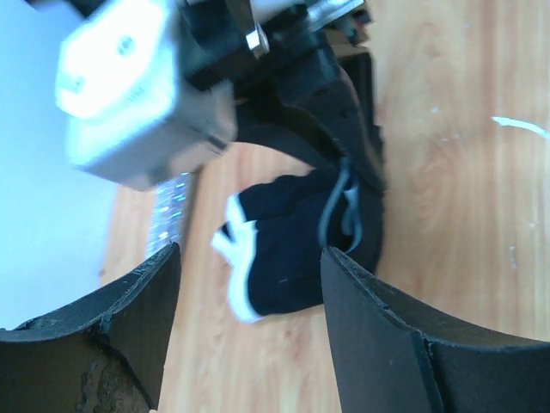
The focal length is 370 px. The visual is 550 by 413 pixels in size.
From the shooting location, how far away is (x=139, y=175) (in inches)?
4.03

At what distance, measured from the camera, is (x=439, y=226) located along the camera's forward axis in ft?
0.809

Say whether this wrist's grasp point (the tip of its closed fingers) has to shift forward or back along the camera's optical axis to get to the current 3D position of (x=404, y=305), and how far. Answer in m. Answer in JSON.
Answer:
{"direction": "back", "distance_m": 0.057}

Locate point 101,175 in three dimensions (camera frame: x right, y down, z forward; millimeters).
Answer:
(-47, -9, 98)

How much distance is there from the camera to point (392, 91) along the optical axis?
29.5cm

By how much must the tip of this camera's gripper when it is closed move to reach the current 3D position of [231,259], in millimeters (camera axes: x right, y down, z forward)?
(-32, 32, 204)

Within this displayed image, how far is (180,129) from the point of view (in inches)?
3.42

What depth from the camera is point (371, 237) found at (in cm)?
21.5

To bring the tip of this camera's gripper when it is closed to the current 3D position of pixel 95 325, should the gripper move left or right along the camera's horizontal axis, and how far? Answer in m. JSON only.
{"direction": "left", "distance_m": 0.025}

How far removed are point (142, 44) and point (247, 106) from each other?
2.77 inches

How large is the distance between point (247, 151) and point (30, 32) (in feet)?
1.463

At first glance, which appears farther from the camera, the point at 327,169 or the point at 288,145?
the point at 327,169

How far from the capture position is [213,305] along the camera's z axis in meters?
0.385

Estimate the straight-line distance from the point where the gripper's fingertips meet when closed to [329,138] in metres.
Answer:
0.082

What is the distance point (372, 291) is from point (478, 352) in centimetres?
5.1

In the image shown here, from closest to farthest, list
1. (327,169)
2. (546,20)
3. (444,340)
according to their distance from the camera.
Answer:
(444,340) < (327,169) < (546,20)

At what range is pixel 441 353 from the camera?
0.191 ft

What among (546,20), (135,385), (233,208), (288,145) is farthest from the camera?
(233,208)

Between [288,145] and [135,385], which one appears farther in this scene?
[288,145]

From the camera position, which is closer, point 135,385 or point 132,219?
point 135,385

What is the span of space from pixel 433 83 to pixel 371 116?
110 mm

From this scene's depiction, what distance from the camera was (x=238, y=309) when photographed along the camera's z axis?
31.5 cm

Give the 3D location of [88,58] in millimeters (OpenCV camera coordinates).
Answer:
(-48, -38, 93)

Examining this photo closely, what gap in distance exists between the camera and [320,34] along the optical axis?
0.413 feet

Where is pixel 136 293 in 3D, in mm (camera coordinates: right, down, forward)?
(-35, 22, 92)

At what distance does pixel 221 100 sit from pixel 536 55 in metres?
0.227

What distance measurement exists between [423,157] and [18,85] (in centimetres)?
58.9
